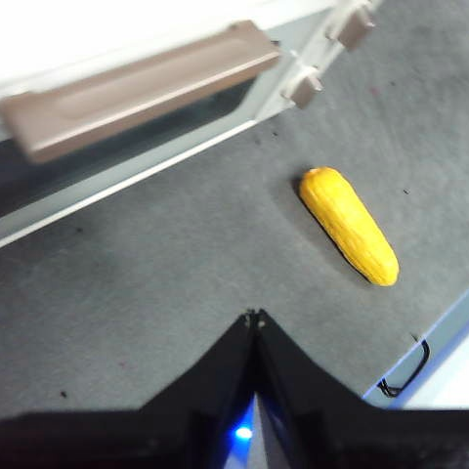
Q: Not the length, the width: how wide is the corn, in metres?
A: Around 0.043 m, I'd say.
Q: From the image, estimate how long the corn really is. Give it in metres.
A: It's about 0.137 m long.
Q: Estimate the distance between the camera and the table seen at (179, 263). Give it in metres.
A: Depth: 0.376 m.
